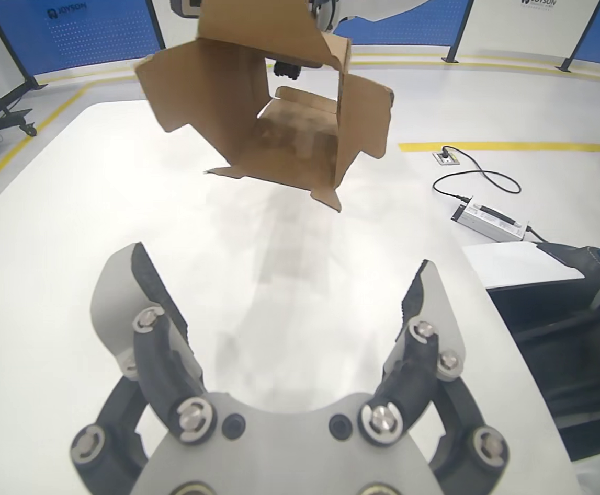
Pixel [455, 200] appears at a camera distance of 122.8 centimetres.
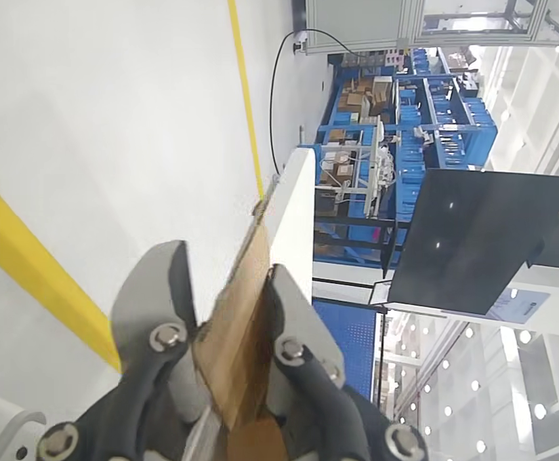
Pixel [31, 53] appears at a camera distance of 60.3 centimetres.
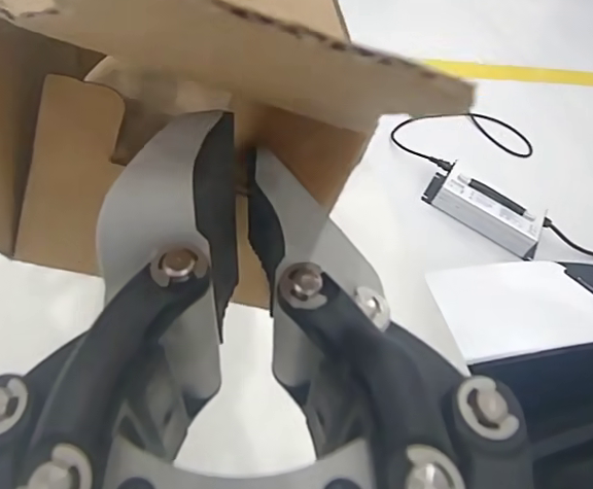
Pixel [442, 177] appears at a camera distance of 129.4 centimetres.
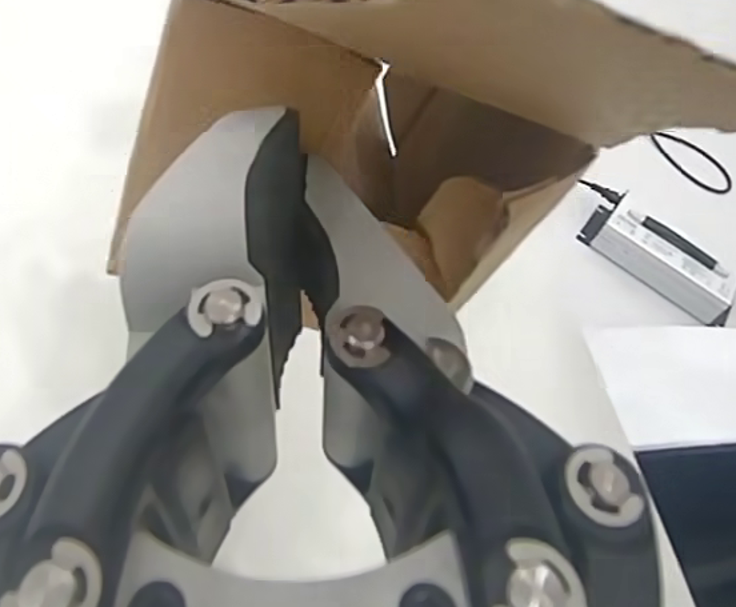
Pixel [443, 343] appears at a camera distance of 9.2 centimetres.
